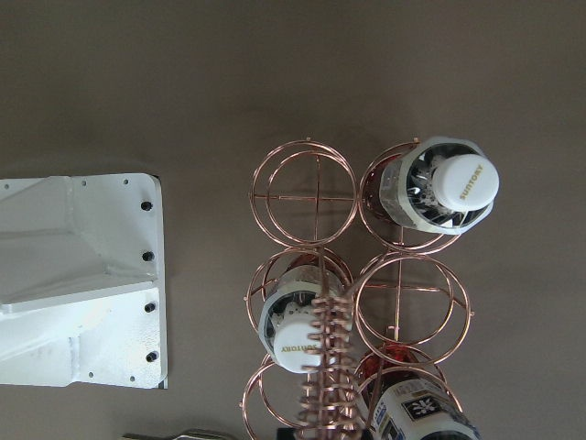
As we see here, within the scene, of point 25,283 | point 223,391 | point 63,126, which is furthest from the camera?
point 63,126

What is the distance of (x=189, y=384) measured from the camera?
19.95 inches

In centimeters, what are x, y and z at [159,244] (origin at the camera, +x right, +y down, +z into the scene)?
(-15.7, 2.5, 49.9)

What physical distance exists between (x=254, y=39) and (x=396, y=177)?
283mm

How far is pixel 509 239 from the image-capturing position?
418 millimetres

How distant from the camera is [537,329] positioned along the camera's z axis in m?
0.416

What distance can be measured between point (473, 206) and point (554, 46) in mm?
280

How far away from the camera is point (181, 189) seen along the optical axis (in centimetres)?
49.9

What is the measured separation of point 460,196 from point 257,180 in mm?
282

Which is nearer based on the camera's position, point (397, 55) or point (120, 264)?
point (397, 55)

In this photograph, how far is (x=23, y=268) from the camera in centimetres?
41.6

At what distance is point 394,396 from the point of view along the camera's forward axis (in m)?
0.329

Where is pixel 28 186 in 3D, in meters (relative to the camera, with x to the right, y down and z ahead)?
(-0.337, -0.046, 0.542)

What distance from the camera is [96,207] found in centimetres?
51.1

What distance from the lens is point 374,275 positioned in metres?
0.451

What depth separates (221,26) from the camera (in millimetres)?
480

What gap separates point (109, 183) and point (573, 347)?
52.7 centimetres

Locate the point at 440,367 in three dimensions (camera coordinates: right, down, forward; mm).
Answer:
(152, 149, 438)

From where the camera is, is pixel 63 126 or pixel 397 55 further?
pixel 63 126

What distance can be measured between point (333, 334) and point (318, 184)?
239mm

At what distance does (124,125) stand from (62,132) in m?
0.090

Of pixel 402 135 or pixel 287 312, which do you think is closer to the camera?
pixel 287 312

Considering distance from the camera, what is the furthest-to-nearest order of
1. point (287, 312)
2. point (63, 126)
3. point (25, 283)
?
point (63, 126) → point (25, 283) → point (287, 312)
